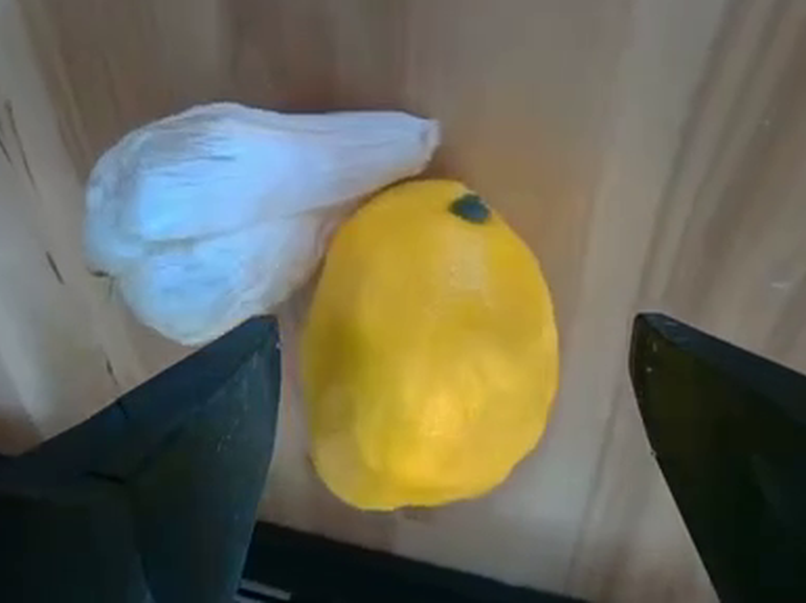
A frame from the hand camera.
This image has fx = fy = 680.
Which direction would be a mistaken instruction for sliding from the yellow lemon over to the garlic in this image, right or left? Answer: right
If this image were projected onto a thin screen and watched from behind the screen, would the yellow lemon appear to the left or right of the garlic? Answer: left
